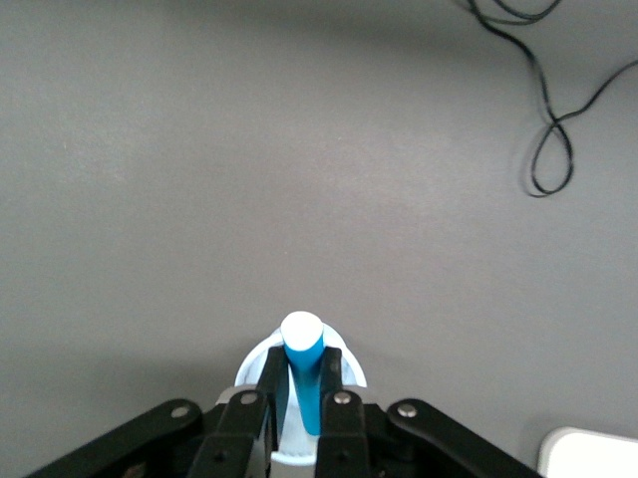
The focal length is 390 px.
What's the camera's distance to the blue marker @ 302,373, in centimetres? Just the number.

15.7

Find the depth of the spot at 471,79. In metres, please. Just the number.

0.385

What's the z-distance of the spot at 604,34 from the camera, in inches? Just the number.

15.5

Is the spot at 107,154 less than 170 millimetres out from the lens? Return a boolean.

False

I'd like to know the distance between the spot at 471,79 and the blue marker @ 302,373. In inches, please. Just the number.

13.8

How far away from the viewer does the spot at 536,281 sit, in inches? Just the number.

14.6

